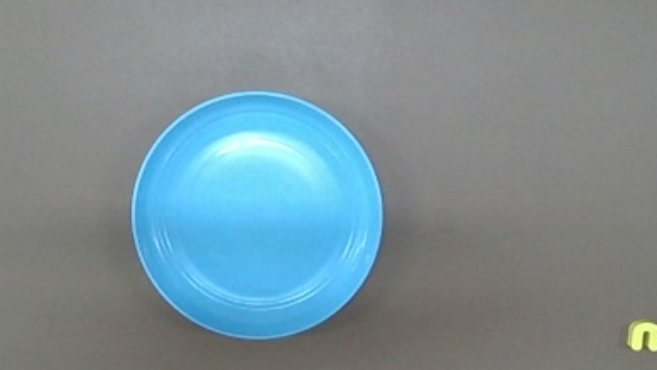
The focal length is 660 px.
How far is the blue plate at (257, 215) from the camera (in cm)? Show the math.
Physical span ~ 19.7 cm
Edges: (132, 215), (382, 215)
Span in the image = 382 - 132 = 250 px
Distance from the camera = focal length * physical span / span in the image = 660 * 19.7 / 250 = 52.0 cm
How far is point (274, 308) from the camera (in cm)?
53.3
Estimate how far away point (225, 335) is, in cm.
55.1
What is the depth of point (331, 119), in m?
0.51
